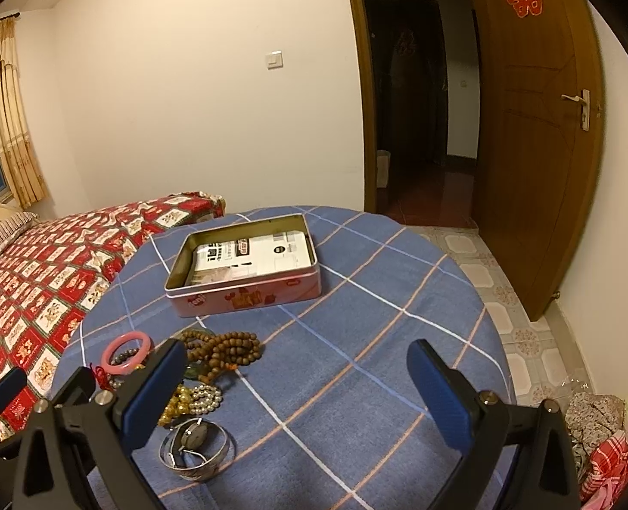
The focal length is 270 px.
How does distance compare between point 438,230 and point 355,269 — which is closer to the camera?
point 355,269

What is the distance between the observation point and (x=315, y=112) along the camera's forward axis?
127.4 cm

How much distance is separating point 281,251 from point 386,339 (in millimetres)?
223

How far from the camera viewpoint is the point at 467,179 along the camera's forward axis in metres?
2.427

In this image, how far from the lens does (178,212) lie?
0.613m

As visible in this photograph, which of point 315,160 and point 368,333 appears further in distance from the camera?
point 315,160

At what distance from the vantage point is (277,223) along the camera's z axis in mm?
427

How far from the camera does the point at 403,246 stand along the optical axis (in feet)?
1.268

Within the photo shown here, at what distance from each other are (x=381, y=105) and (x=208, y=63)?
1.975m

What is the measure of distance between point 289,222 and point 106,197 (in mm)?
2160

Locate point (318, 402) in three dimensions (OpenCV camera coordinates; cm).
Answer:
(0.6, 13.2, 21.1)

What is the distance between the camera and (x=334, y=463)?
6.23 inches

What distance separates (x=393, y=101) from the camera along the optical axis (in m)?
2.440

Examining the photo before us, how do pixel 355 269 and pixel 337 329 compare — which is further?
pixel 355 269

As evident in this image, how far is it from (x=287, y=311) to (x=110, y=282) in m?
0.363

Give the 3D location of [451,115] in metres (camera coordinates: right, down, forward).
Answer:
(1.607, -1.606, 2.432)

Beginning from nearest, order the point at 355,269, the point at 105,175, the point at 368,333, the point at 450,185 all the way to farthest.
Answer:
1. the point at 368,333
2. the point at 355,269
3. the point at 105,175
4. the point at 450,185

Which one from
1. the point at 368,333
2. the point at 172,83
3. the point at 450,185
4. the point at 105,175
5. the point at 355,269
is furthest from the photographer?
the point at 450,185

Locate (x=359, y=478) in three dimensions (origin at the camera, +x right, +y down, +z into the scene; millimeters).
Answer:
(39, 167, 144)

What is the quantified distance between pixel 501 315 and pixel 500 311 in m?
0.020

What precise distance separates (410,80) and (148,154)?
2627 mm

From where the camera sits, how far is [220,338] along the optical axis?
0.241 metres

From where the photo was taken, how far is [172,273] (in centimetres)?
32.0
